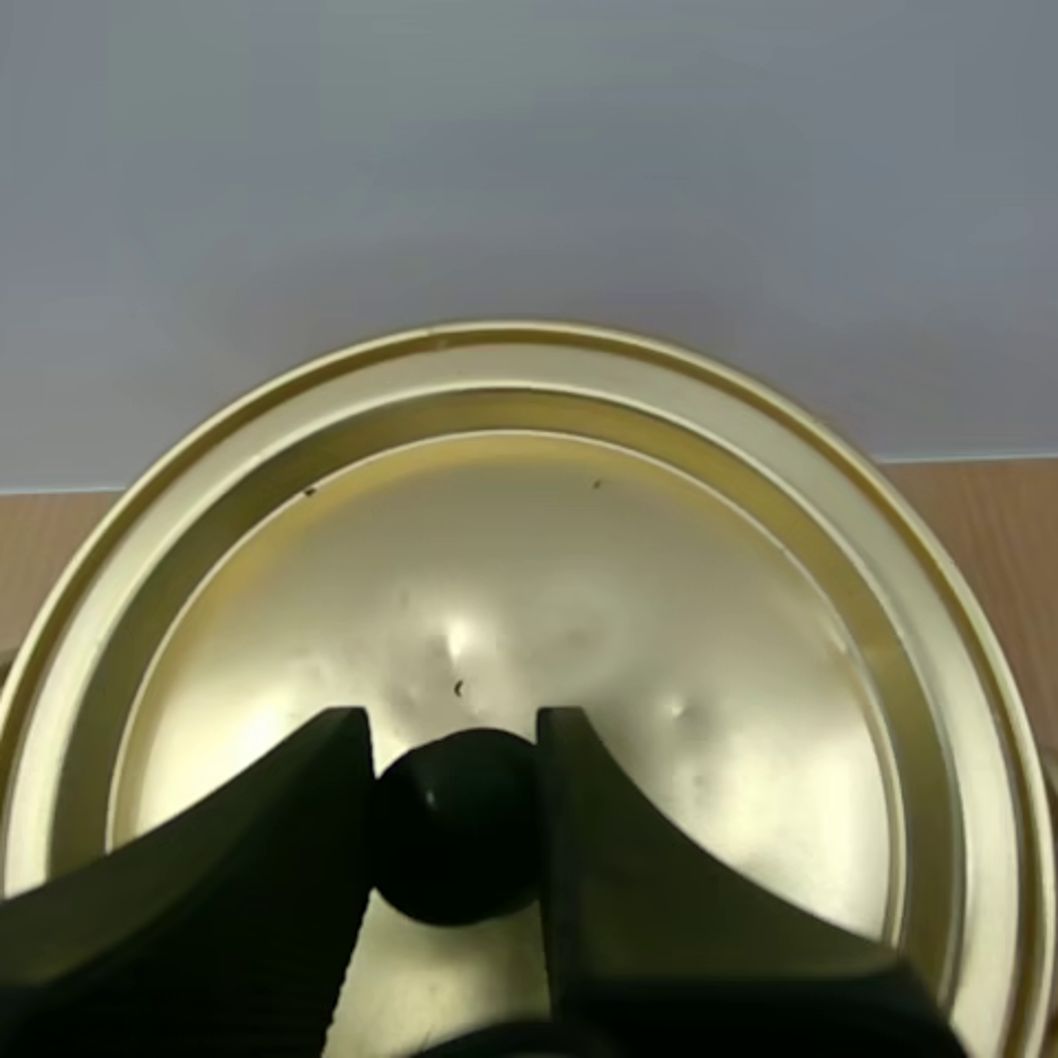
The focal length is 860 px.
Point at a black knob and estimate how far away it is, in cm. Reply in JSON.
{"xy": [455, 803], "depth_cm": 11.4}
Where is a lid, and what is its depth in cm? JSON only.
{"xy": [446, 530], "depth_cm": 15.2}
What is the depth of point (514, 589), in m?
0.148
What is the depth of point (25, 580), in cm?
28.6
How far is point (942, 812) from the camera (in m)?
0.124
